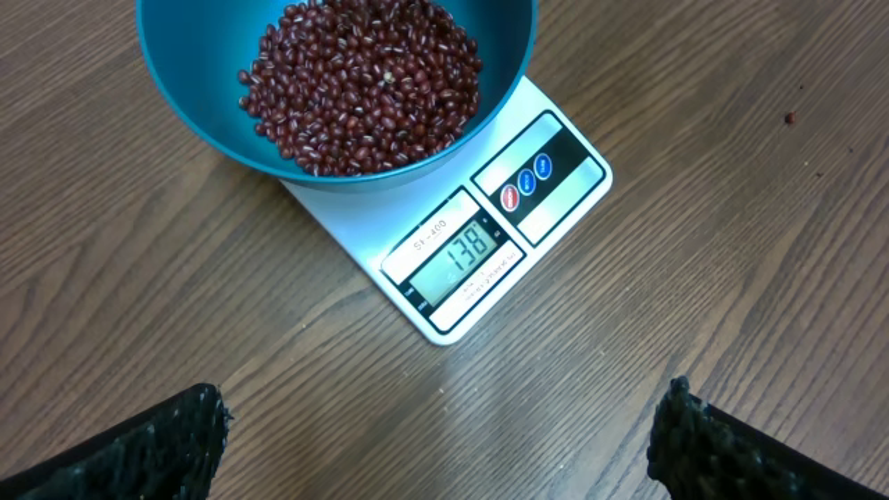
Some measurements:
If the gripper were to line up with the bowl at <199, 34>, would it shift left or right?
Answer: Left, no doubt.
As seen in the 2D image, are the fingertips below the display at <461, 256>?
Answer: Yes.
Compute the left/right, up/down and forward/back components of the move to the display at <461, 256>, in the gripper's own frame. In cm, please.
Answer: Move 0.9 centimeters to the right, 4.4 centimeters down and 16.1 centimeters forward.
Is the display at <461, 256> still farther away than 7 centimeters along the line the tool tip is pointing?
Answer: Yes
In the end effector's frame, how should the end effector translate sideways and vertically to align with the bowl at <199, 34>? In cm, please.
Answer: In the gripper's own frame, pointing the fingers straight at the bowl at <199, 34> calls for a shift of 11.8 centimeters to the left and 7.2 centimeters up.
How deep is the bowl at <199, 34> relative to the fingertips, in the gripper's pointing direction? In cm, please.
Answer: About 16.7 centimeters along the axis.
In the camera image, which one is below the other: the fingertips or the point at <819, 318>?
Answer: The fingertips appear below the point at <819, 318> in the camera image.
